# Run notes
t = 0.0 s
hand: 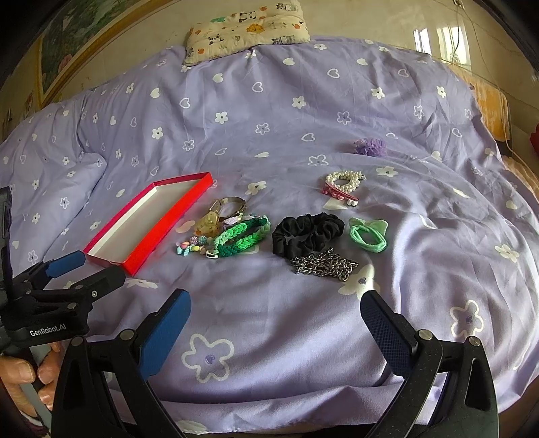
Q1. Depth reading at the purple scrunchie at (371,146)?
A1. 38.6 centimeters

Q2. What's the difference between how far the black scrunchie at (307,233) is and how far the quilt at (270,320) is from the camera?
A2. 7.3 centimeters

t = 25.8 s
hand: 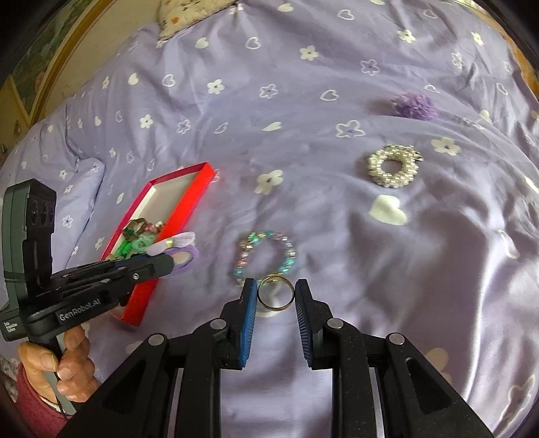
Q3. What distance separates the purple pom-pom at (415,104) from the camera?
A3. 21.8 centimeters

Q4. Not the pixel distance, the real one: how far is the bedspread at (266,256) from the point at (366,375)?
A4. 15.3 centimeters

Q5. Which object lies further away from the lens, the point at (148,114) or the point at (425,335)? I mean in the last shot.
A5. The point at (148,114)

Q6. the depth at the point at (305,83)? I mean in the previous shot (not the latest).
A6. 49.9 centimeters

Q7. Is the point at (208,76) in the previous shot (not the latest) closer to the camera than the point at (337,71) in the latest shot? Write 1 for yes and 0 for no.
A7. 0

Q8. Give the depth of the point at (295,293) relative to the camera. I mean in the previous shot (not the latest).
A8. 18.1 centimeters

